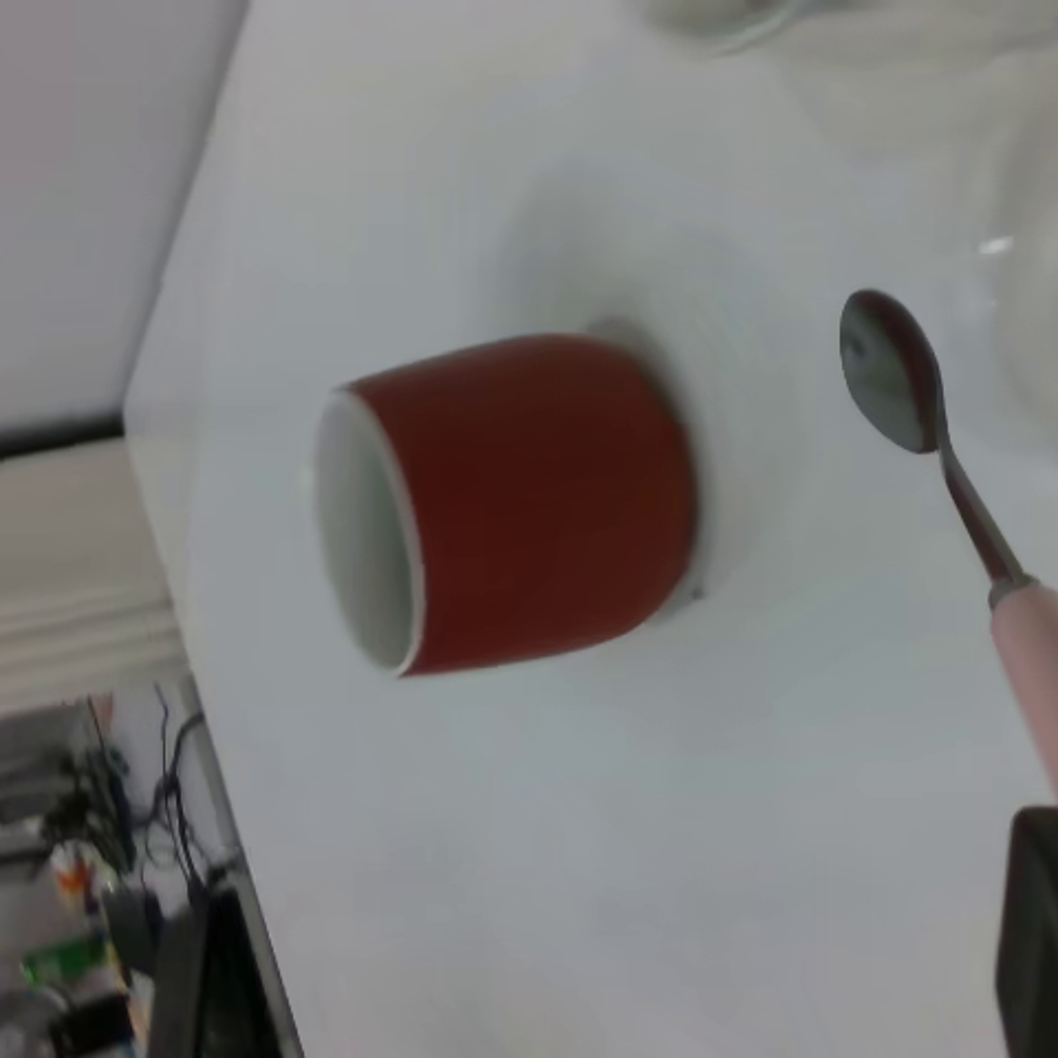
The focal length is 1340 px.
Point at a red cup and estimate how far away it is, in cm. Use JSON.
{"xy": [510, 494], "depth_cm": 34.2}
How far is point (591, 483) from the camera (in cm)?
35.4
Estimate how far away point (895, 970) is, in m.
0.349
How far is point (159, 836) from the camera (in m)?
1.583
